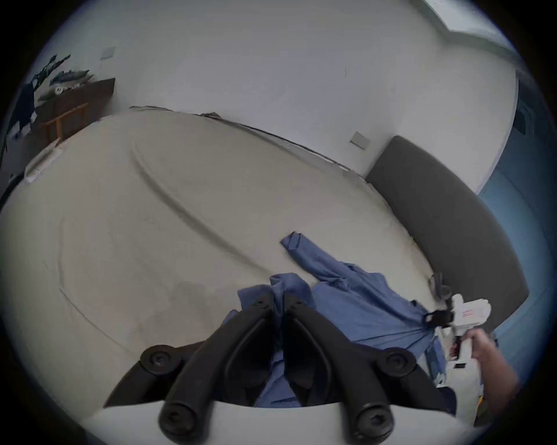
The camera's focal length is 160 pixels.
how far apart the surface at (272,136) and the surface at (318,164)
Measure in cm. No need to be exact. Approximately 37 cm.
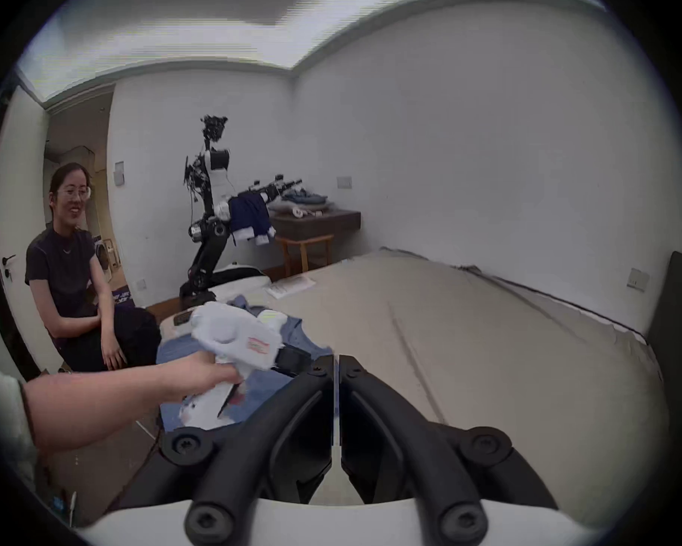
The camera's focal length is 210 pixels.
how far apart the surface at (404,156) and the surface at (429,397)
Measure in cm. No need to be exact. Approximately 136 cm.
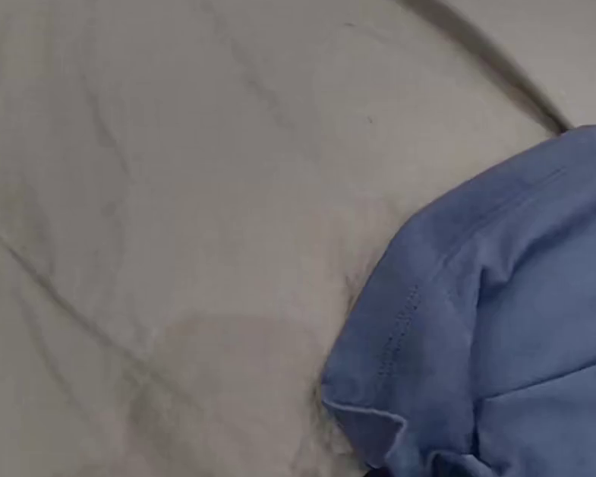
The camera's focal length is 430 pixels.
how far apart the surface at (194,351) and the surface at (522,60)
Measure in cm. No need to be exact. Approximately 28 cm.
